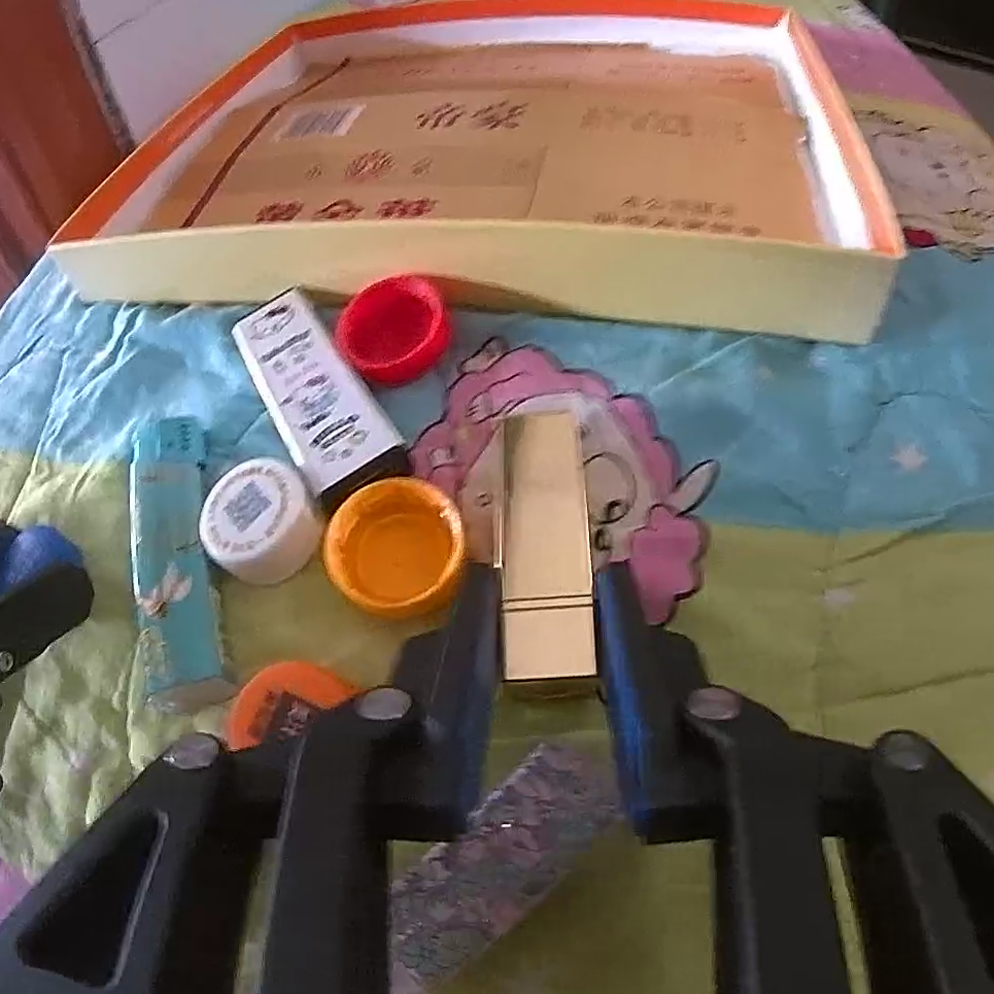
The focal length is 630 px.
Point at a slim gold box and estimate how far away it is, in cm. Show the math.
Position in the image: (544, 528)
Edges: (496, 555), (590, 551)
Apparent size = √((590 - 496)² + (555 - 551)²) = 94 px
Real size ≈ 1.8 cm
Distance from the camera = focal length × real size / apparent size = 630 × 1.8 / 94 = 12.1 cm
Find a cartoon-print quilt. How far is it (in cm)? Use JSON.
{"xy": [945, 528], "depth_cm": 13.3}
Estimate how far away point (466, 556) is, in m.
0.13
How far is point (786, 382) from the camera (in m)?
0.16
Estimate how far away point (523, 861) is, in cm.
8.5
